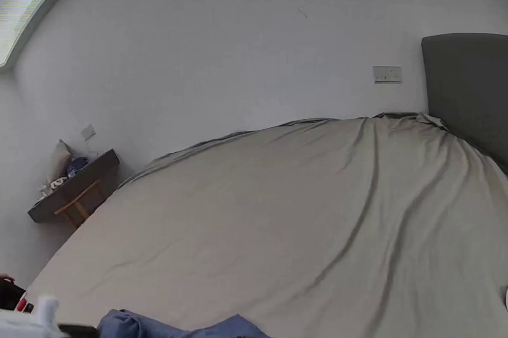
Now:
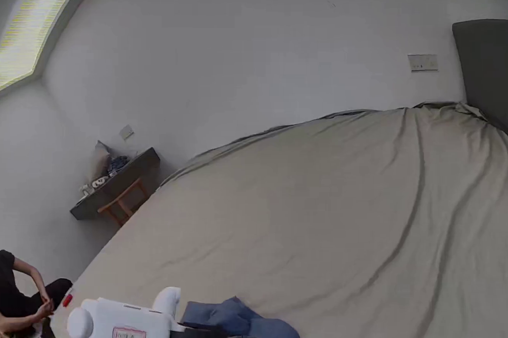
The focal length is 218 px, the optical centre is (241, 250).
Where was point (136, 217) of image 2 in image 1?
[91, 219]
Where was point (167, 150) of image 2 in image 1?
[127, 152]
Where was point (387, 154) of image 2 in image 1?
[342, 159]
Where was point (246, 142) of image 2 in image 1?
[204, 147]
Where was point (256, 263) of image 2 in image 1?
[202, 264]
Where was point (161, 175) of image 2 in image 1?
[120, 177]
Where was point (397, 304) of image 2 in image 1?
[345, 303]
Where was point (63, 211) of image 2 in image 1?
[21, 212]
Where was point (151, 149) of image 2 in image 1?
[111, 151]
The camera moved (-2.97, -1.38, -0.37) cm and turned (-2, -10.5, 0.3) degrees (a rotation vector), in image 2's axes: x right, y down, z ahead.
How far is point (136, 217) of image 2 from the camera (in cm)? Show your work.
Match in image 1: (91, 219)
Lens distortion: too large to triangulate
Depth ~ 115.7 cm
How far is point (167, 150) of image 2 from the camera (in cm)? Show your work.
Match in image 1: (127, 152)
Lens distortion: too large to triangulate
Depth ~ 164.6 cm
